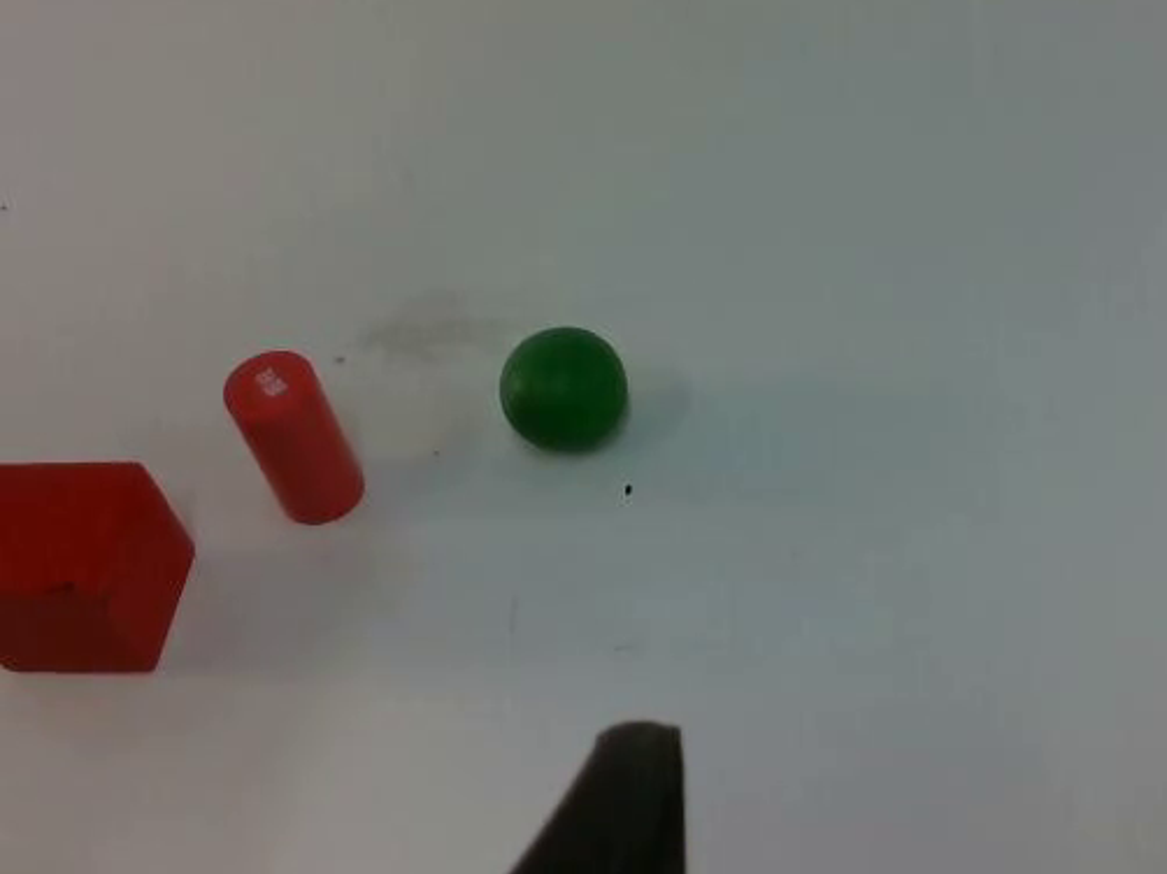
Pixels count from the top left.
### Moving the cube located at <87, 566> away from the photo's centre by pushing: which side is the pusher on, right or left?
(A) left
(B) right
(B)

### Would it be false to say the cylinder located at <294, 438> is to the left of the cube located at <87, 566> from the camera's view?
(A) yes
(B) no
(A)

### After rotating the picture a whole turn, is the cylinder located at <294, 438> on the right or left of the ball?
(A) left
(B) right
(A)

